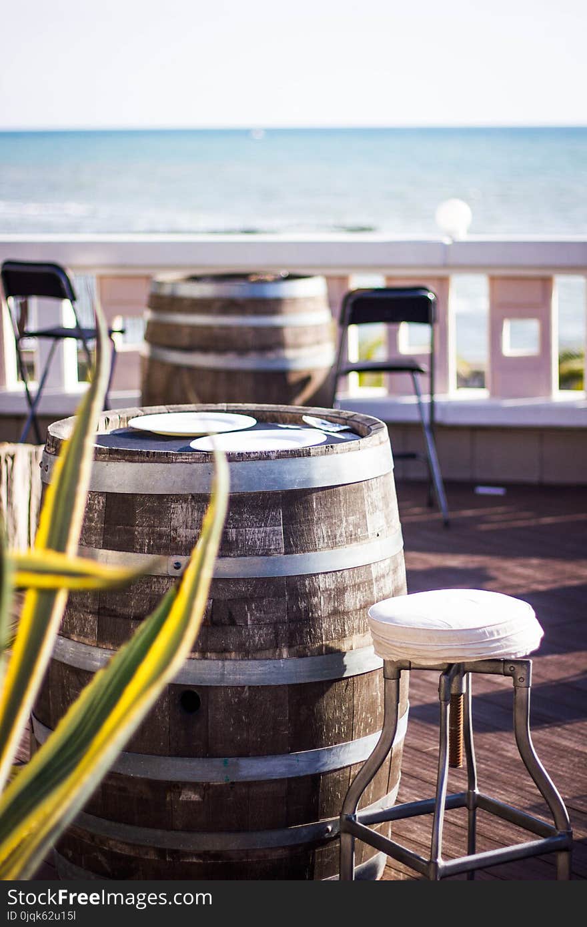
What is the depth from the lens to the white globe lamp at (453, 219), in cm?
591.8
